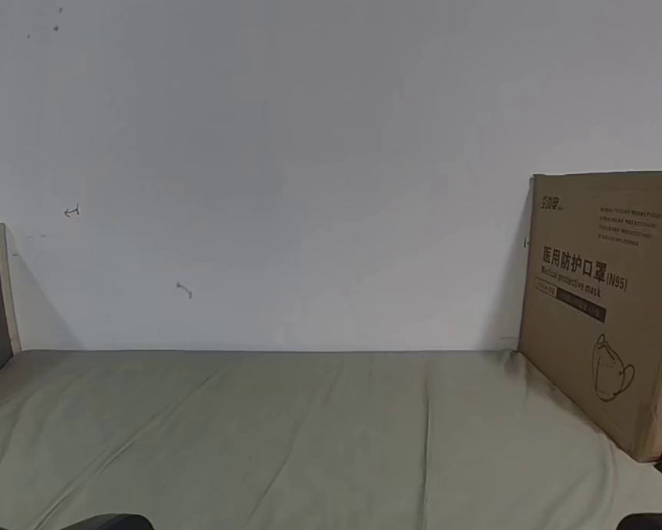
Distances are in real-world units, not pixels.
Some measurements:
So how far is the spot at (260, 142) from the spot at (443, 99)?
Answer:
477 millimetres.
Could you estimate how far the spot at (260, 142) is from the camera?
Answer:
1076 millimetres.
Find the depth of the spot at (631, 497).
Answer:
469 millimetres.
What's the depth to the spot at (443, 99)?
Answer:
1059 millimetres.
In the actual world, the spot at (323, 74) is how far from the spot at (644, 301)?
Answer:
888 millimetres.
Looking at this photo, is the spot at (644, 301) farther from the camera than the spot at (323, 74)? Return a boolean.
Answer:
False
Tell me the distance from the viewpoint to the spot at (544, 144).
Answer:
1070 millimetres.
In three-dimensional space, how far apart are the spot at (544, 144) and the spot at (631, 497)?
Answer:
914 millimetres.
